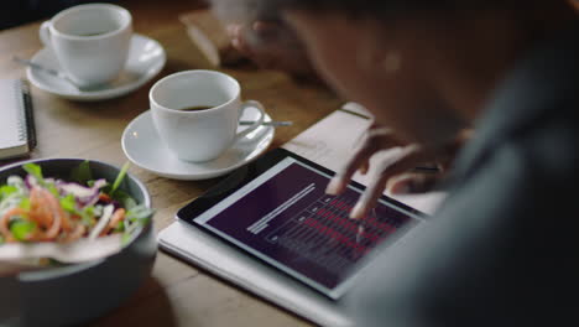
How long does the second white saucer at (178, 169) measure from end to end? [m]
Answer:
Probably 0.146 m.
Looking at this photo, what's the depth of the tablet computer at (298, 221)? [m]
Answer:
The camera is 0.889 m from the tablet computer at (298, 221).
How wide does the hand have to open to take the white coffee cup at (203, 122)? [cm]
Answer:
Around 9.0 cm across.
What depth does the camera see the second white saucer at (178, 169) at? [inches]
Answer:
Somewhere near 38.6 in.
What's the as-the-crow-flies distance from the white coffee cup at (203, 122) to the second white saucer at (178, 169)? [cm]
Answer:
It comes to 5.8 cm.
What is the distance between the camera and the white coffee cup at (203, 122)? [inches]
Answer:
Somewhere near 37.6 in.
